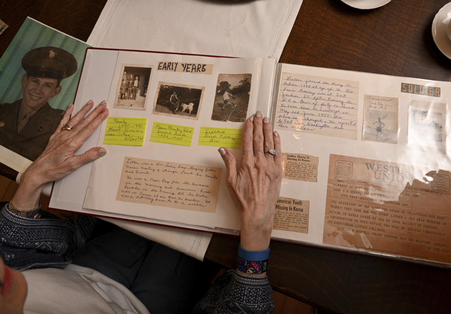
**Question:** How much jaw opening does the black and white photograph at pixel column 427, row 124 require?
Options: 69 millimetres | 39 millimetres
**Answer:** 69 millimetres

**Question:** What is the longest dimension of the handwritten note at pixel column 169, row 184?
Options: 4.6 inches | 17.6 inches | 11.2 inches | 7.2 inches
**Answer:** 7.2 inches

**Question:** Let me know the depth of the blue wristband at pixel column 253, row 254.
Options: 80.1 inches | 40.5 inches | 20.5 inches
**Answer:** 20.5 inches

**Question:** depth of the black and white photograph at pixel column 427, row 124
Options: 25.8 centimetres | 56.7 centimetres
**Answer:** 56.7 centimetres

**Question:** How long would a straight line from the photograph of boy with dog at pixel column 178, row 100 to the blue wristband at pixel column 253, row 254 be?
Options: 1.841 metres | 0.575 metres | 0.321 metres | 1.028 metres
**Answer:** 0.321 metres

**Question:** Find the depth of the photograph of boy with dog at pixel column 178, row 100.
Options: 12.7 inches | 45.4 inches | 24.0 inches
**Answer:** 24.0 inches

